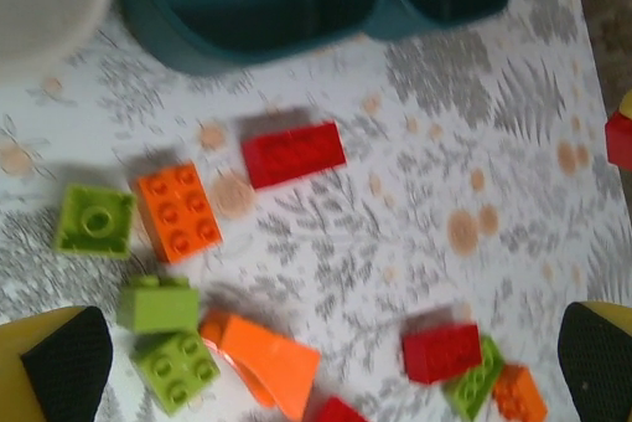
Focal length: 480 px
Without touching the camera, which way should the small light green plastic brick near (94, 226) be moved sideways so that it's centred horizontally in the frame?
right
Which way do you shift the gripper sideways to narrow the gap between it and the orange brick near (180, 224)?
left
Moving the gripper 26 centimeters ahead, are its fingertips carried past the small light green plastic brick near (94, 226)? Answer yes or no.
Yes
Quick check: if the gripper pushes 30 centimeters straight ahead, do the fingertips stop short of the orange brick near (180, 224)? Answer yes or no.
No
